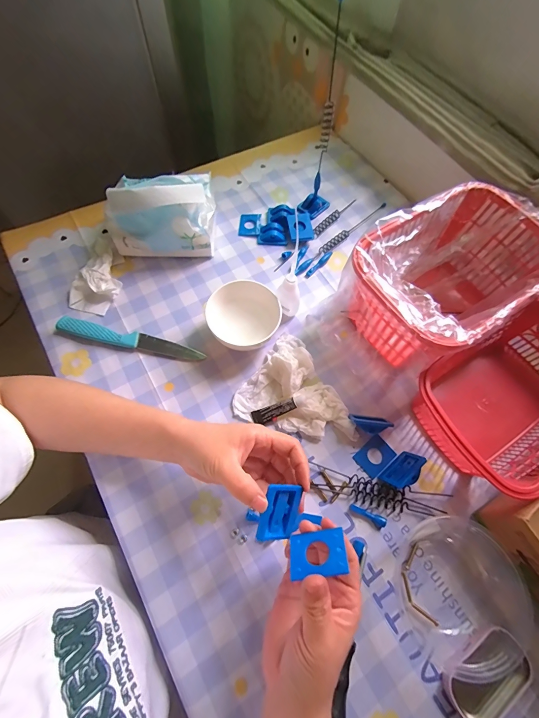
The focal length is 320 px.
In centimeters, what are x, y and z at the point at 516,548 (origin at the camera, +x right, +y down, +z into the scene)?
(23.1, 17.8, 29.6)

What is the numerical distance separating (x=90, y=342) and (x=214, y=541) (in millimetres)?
277

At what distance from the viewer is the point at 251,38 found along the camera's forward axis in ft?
2.203

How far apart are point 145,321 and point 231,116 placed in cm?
87.5

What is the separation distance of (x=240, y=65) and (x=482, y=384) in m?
0.880

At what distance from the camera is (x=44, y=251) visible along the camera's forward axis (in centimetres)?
44.7

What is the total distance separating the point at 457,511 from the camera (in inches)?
13.26

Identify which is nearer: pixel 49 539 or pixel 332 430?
pixel 49 539

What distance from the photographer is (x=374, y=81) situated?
0.462 meters

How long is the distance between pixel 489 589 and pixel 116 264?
0.575m

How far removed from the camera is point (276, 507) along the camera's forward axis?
0.259 metres

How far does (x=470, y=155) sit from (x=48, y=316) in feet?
1.912

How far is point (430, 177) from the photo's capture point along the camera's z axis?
0.509 metres

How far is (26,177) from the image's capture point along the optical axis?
889 millimetres

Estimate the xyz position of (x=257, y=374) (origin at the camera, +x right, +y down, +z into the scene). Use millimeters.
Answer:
(-15, 18, 385)

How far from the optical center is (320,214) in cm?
49.8

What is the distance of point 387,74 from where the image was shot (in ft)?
1.560

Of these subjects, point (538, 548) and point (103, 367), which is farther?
point (103, 367)

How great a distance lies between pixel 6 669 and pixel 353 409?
34.2cm

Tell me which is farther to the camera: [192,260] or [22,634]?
[192,260]

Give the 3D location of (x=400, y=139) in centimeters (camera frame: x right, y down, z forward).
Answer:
(20.4, -34.1, 49.0)

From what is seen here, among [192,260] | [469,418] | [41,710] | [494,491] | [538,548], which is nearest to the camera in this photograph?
[41,710]

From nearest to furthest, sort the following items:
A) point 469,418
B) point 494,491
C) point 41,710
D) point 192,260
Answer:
point 41,710 < point 494,491 < point 469,418 < point 192,260
